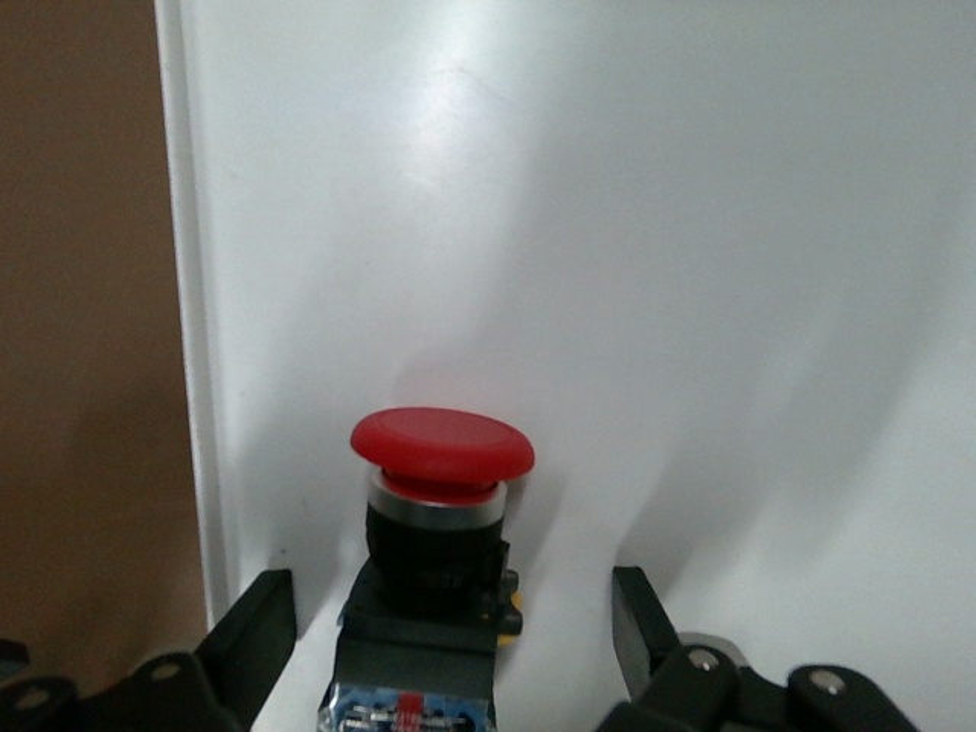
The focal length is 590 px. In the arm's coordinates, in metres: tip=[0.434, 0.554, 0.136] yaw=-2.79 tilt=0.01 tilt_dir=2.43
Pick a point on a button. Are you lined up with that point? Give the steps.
Button: pixel (441, 441)
Where the gripper would land: (452, 583)
Offset right in the picture ≈ 0.000 m
Offset up in the picture ≈ 0.048 m
Picture right, in the arm's axes = (cos(yaw), sin(yaw)) = (cos(-2.79), sin(-2.79)) = (-0.939, -0.344)
Picture up, in the arm's axes = (-sin(yaw), cos(yaw)) = (0.344, -0.939)
Move = offset right × picture right + offset up × picture up = 0.000 × (-0.939, -0.344) + 0.048 × (0.344, -0.939) = (0.017, -0.045) m
New position = tip + move = (0.434, 0.554) + (0.017, -0.045) = (0.451, 0.509) m
Distance to move = √(0.017² + (-0.045)²) = 0.048 m
Lined up (within 0.02 m)? 0.048 ≥ 0.02, so no
